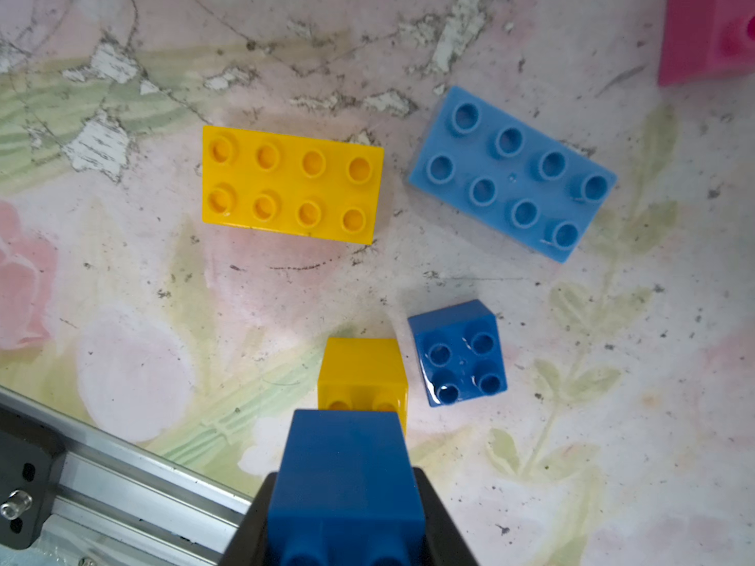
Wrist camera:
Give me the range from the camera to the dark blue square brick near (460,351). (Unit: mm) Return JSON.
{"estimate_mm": 135}
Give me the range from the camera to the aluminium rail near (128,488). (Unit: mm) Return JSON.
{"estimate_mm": 186}
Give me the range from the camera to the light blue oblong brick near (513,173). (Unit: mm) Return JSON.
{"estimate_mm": 118}
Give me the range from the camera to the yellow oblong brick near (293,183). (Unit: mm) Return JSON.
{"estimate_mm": 123}
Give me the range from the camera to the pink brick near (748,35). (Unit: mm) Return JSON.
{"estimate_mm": 103}
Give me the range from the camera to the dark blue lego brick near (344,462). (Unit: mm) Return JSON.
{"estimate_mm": 85}
